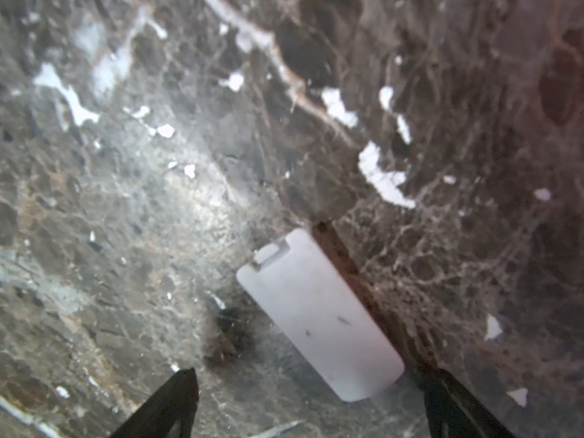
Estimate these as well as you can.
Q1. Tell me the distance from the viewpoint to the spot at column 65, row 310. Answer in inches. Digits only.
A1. 4.2

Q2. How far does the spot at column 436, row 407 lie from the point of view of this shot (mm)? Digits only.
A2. 80

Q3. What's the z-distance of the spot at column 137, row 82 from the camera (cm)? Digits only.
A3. 8.1

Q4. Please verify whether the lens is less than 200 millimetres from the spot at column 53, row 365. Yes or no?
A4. yes

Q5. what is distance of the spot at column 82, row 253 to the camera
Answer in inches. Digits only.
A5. 3.9

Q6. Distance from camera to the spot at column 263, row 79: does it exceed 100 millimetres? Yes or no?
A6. no

